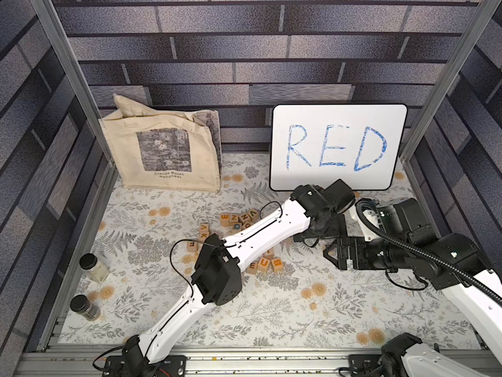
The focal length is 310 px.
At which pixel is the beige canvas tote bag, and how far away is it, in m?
(148, 147), 1.008 m
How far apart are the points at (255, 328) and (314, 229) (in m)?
0.321
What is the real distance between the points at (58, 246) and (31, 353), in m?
0.283
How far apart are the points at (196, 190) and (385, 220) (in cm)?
70.5
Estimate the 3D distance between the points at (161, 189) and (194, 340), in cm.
52.9
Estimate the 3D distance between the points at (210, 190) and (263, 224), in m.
0.535
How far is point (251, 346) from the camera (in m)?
0.800
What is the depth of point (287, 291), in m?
0.891
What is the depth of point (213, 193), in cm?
111.2
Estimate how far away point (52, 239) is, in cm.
89.7
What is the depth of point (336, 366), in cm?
76.7
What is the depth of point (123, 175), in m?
1.095
